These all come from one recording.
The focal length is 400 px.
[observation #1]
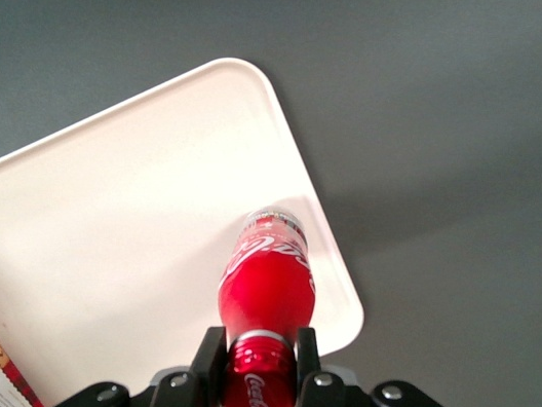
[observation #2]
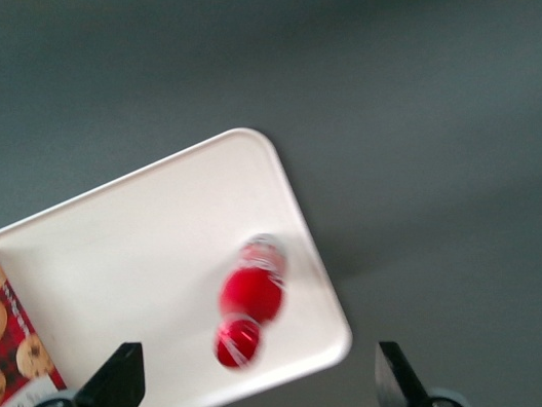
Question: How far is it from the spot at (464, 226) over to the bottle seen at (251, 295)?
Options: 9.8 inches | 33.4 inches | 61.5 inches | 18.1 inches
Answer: 9.8 inches

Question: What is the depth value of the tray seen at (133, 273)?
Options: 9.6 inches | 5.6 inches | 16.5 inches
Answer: 16.5 inches

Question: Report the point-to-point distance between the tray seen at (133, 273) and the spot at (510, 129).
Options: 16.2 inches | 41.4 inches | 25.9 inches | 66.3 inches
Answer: 16.2 inches

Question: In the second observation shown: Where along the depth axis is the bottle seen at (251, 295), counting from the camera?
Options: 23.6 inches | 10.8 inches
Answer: 10.8 inches

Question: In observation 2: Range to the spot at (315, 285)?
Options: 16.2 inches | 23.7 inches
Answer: 16.2 inches

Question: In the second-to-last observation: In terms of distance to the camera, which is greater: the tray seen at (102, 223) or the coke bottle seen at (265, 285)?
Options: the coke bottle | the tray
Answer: the tray

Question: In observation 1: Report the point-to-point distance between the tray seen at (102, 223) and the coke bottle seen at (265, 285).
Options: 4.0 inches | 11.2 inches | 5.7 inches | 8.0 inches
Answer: 8.0 inches

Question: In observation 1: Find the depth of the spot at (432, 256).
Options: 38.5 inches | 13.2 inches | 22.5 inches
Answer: 13.2 inches

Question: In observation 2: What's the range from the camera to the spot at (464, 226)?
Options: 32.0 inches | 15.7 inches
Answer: 15.7 inches

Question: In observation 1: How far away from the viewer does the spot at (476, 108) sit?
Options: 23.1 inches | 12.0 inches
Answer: 12.0 inches

